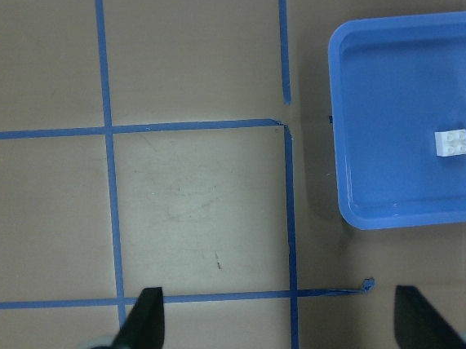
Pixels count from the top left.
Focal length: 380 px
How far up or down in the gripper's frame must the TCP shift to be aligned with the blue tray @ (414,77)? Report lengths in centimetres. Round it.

Shift 12cm up.

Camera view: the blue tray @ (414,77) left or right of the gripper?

From what I can see, right.

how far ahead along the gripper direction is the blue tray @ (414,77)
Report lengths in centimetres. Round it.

35cm in the pointing direction.

